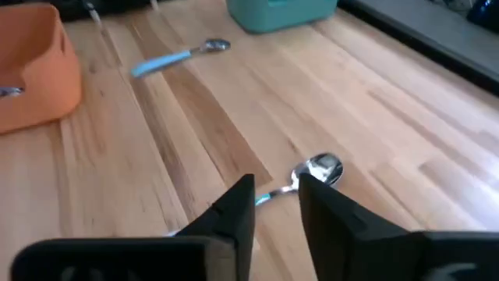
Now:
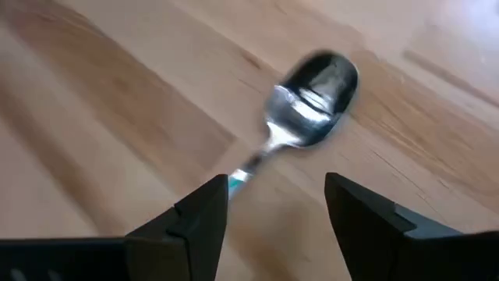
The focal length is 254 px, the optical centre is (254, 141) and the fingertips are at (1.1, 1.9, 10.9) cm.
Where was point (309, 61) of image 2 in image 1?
[322, 154]
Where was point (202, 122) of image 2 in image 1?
[257, 165]
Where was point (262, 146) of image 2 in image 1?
[284, 187]
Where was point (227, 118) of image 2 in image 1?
[271, 168]
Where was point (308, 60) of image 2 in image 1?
[322, 154]
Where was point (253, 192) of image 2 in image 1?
[273, 208]
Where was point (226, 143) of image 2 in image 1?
[267, 180]
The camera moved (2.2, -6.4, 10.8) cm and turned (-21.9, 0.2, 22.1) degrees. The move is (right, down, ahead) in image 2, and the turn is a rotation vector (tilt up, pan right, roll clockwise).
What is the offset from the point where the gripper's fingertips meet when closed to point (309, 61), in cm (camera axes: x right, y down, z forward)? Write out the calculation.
In image 1: (322, 154)
Lens distortion: small
Without the rotation = (322, 154) rotated by (21.9, -0.2, -22.1) degrees = (306, 27)
Parallax in y = 27 - 61 = -34 px
Pixels from centre = 27 - 141 = -114 px
Depth = (focal length * move down - pixels from centre * move ahead) / parallax = (254 * (-6.4) - (-114) * 10.8) / (-34) = (-1625.6 - (-1231.2)) / (-34) = -394.4 / (-34) = 11.6 cm
Right of the camera = (x - centre x) * depth / focal length = (309 - 254) * 11.6 / 254 = 2.5 cm
Down from the camera = (y - centre y) * depth / focal length = (61 - 141) * 11.6 / 254 = -3.7 cm
Offset = (right, down, depth) - fingertips = (2.5, -3.7, 11.6) - (1.1, 1.9, 10.9) = (1.4, -5.6, 0.7) cm
Would closing now pinch that exact spot? no
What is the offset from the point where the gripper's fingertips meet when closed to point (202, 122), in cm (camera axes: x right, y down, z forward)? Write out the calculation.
In image 1: (257, 165)
Lens distortion: small
Without the rotation = (257, 165) rotated by (21.9, -0.2, -22.1) degrees = (246, 65)
Parallax in y = 65 - 122 = -57 px
Pixels from centre = 65 - 141 = -76 px
Depth = (focal length * move down - pixels from centre * move ahead) / parallax = (254 * (-6.4) - (-76) * 10.8) / (-57) = (-1625.6 - (-820.8)) / (-57) = -804.8 / (-57) = 14.1 cm
Right of the camera = (x - centre x) * depth / focal length = (202 - 254) * 14.1 / 254 = -2.9 cm
Down from the camera = (y - centre y) * depth / focal length = (122 - 141) * 14.1 / 254 = -1.1 cm
Offset = (right, down, depth) - fingertips = (-2.9, -1.1, 14.1) - (1.1, 1.9, 10.9) = (-4.0, -3.0, 3.2) cm
Would closing now pinch that exact spot? no
